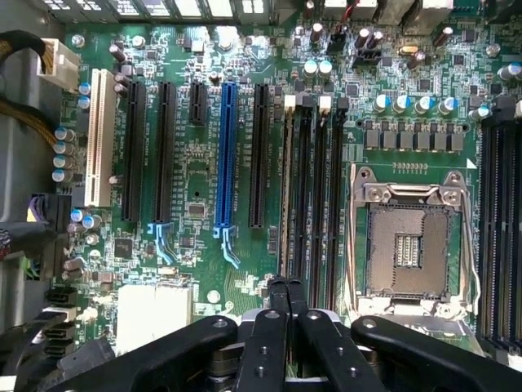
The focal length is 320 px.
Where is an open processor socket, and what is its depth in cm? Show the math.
Location: (408, 246)
Edges: (412, 314), (416, 184)
Size in pixels = √((416 - 412)² + (314 - 184)²) = 130 px
True size ≈ 8.0 cm
Distance = focal length · true size / size in pixels = 320 · 8.0 / 130 = 19.7 cm
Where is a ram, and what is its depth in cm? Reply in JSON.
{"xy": [285, 188], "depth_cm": 20.3}
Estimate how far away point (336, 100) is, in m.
0.205
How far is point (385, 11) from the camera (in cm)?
19.1
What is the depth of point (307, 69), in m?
0.198
